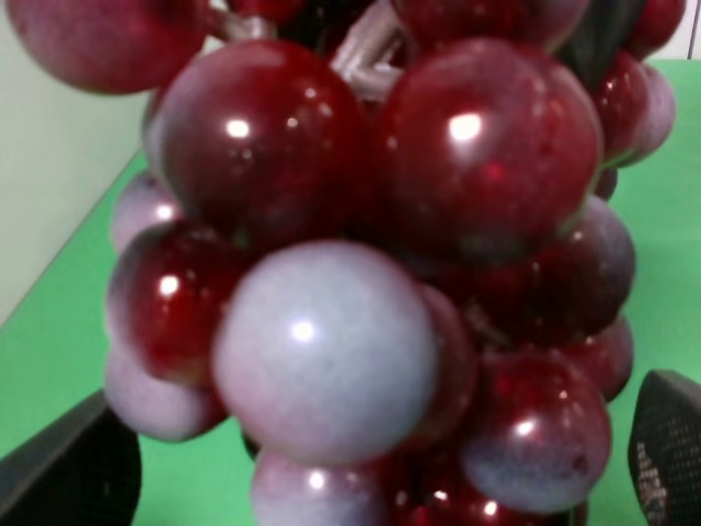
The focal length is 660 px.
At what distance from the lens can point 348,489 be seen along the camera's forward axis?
8.8cm

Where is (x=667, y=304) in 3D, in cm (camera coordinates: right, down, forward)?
(14.8, 2.1, 31.3)

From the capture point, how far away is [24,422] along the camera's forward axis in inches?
12.98

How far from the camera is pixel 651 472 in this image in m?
0.103

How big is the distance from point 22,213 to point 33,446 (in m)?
0.379

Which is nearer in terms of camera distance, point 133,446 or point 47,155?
point 133,446

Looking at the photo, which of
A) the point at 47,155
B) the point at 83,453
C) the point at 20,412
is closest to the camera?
the point at 83,453

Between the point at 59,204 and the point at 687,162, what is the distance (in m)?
0.400

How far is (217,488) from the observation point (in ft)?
0.780

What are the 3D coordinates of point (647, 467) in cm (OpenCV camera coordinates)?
(4.6, 3.2, 10.4)

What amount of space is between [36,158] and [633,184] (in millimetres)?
372

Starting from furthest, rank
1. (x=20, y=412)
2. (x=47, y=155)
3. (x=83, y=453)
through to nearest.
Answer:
(x=47, y=155), (x=20, y=412), (x=83, y=453)

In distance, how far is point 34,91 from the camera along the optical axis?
1.479ft

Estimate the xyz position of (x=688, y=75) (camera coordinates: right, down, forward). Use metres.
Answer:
(0.235, -0.128, 0.466)

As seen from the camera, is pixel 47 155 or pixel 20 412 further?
pixel 47 155

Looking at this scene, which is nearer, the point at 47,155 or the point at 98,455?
the point at 98,455

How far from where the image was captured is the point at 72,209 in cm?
46.8

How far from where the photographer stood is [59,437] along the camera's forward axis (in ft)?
0.292

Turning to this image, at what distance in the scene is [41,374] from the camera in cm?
34.9

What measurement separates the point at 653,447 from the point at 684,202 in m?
0.303

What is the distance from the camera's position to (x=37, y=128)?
44.6 centimetres
